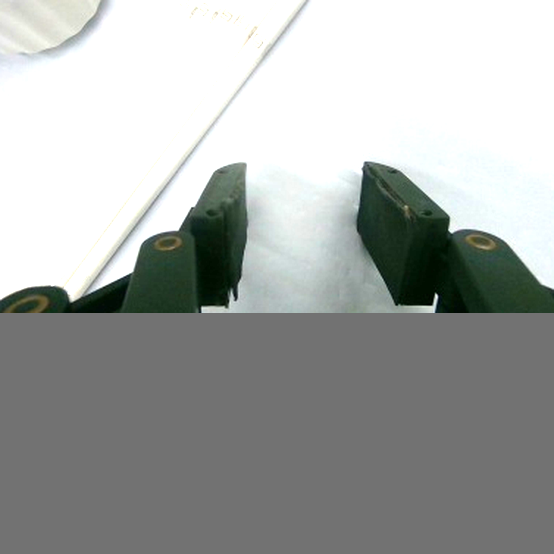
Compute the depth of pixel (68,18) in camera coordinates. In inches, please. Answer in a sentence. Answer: Measured from the camera, pixel (68,18) is 4.5 in away.
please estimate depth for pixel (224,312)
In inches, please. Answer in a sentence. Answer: The camera depth at pixel (224,312) is 4.1 in.
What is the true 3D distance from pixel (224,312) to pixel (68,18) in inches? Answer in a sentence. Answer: The real-world distance between pixel (224,312) and pixel (68,18) is approximately 4.6 in.
